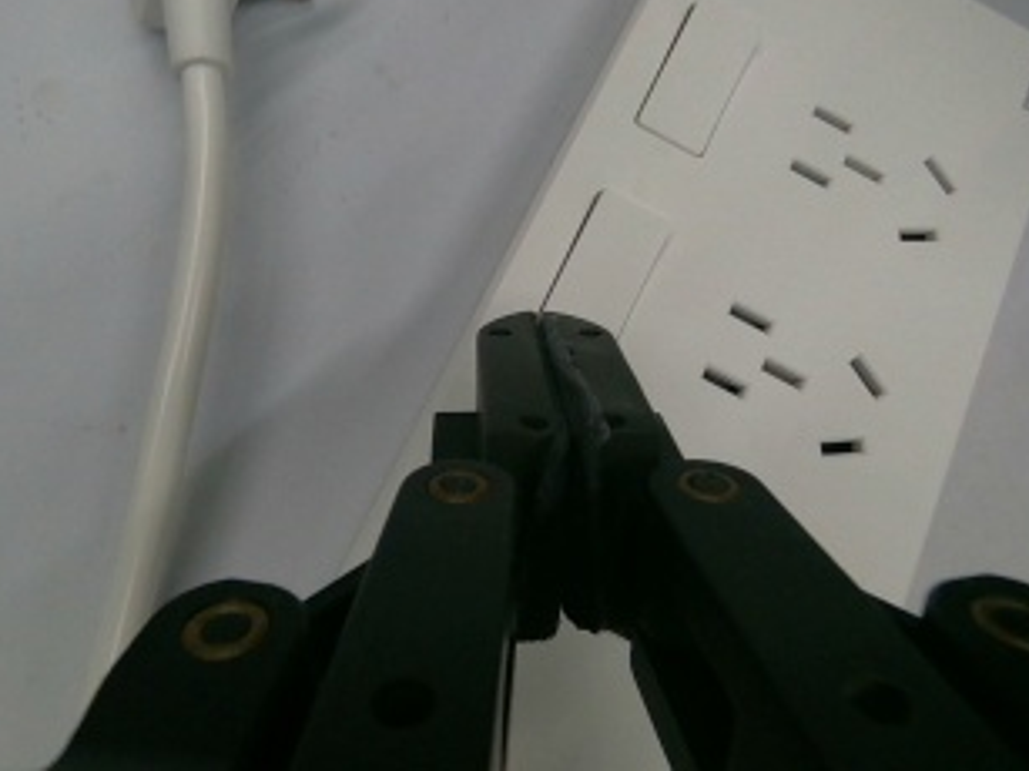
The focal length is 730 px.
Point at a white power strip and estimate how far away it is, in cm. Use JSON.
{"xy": [779, 219], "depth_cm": 13.2}
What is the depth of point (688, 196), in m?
0.130
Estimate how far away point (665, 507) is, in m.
0.071
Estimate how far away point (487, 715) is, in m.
0.049
